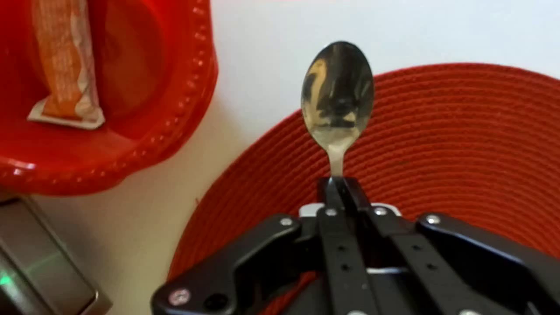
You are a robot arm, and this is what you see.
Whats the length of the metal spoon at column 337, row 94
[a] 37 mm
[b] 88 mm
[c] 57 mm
c
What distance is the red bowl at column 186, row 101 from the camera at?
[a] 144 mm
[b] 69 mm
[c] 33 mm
a
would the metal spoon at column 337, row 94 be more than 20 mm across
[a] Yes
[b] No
a
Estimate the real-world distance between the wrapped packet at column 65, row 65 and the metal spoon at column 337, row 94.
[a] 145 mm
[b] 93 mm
a
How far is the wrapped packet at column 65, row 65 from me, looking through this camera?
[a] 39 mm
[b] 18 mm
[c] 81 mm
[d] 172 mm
d
